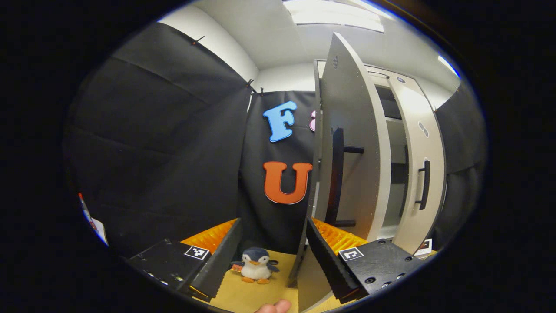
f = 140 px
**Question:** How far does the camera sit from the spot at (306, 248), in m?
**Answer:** Around 0.34 m.

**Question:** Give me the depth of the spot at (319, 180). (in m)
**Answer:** Around 0.35 m.

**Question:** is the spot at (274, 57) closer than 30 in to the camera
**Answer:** No.

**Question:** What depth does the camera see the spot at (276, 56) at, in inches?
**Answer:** Around 59 in.

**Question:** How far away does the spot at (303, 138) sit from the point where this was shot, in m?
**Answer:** Around 0.96 m.

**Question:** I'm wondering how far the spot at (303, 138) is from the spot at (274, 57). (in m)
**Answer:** Around 1.63 m.

